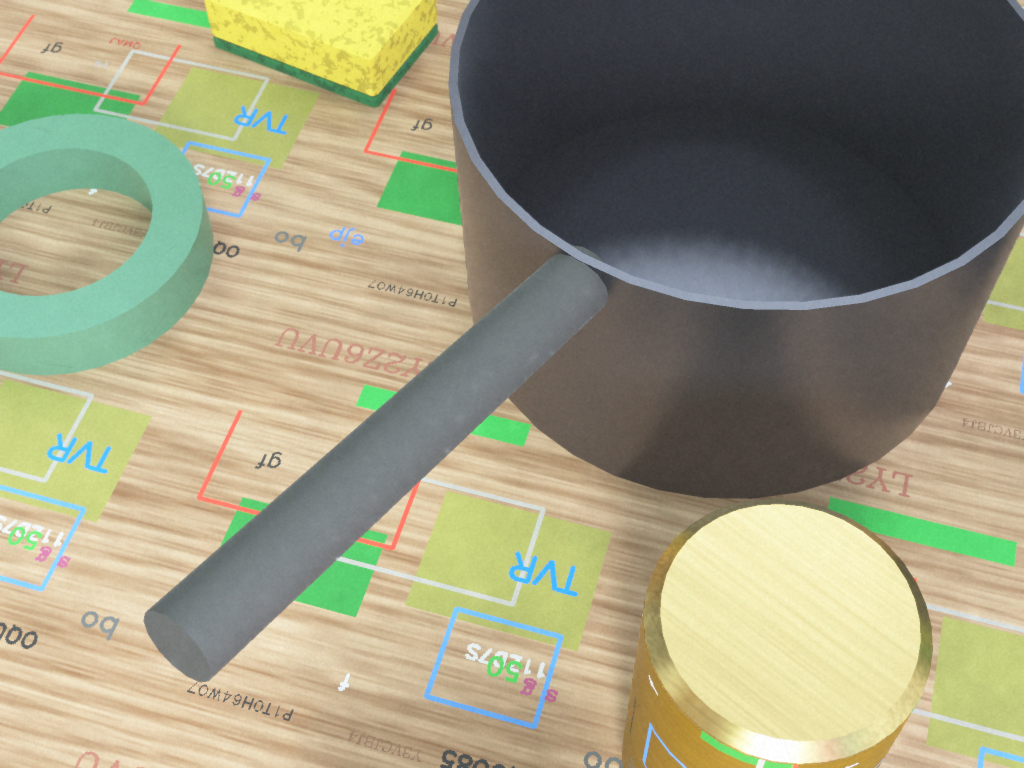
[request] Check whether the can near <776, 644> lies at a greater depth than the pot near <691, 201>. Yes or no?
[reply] no
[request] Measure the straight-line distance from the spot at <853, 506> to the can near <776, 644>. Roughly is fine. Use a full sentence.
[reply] The segment joining the spot at <853, 506> and the can near <776, 644> has a length of 16 centimeters.
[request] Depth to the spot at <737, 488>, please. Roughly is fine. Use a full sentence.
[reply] Measured from the camera, the spot at <737, 488> is 50 centimeters away.
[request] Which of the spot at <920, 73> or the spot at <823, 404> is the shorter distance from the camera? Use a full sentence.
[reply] Of the spot at <920, 73> and the spot at <823, 404>, the one in front from the camera's view is the spot at <823, 404>.
